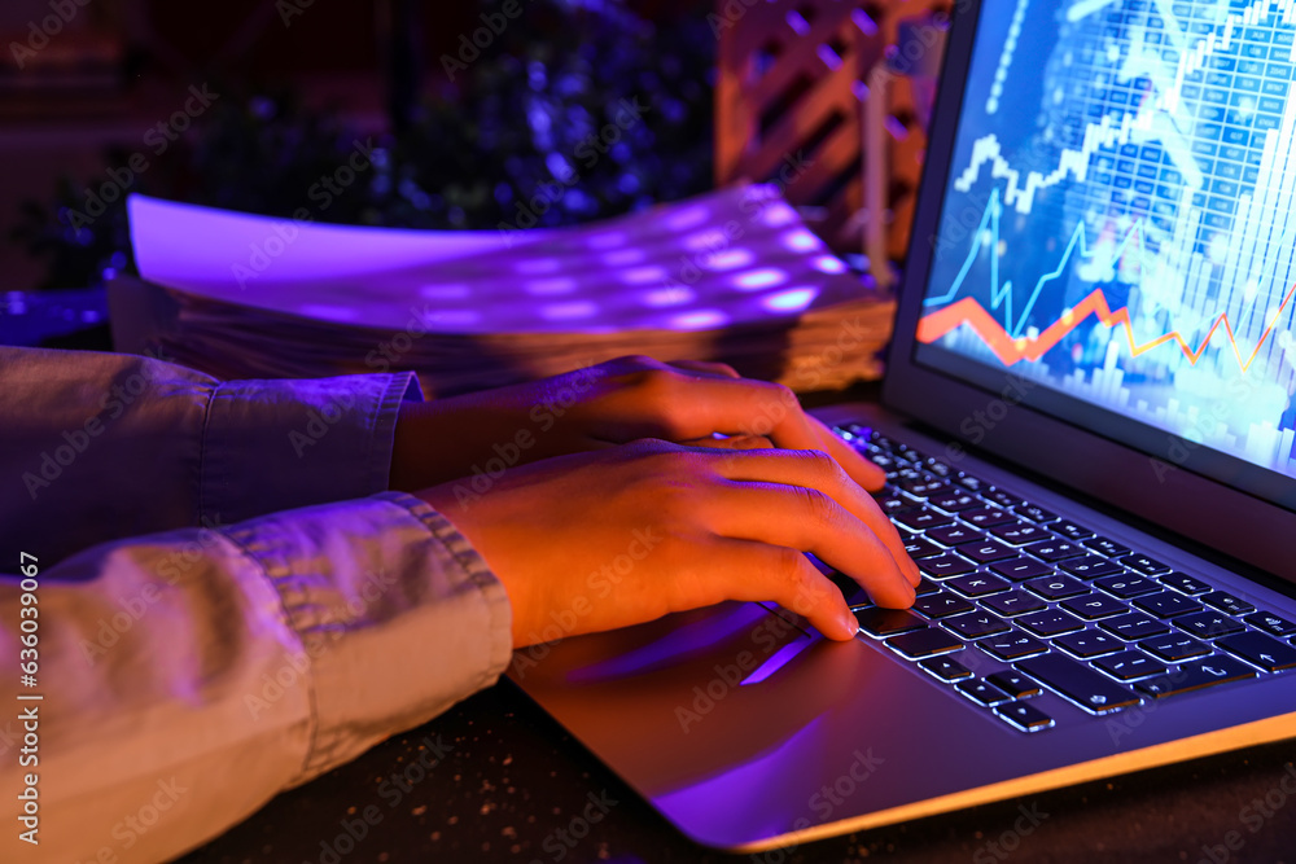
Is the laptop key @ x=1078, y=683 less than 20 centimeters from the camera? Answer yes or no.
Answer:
No.
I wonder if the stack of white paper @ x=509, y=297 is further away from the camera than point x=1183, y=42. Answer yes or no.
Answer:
Yes.
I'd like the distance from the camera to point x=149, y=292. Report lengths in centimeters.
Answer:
About 60.9 centimeters.
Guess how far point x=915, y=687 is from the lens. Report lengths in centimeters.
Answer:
About 42.0 centimeters.
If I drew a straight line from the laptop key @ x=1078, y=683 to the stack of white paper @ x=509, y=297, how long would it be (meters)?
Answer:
About 0.345 meters.
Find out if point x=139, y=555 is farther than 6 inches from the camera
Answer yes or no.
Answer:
Yes.
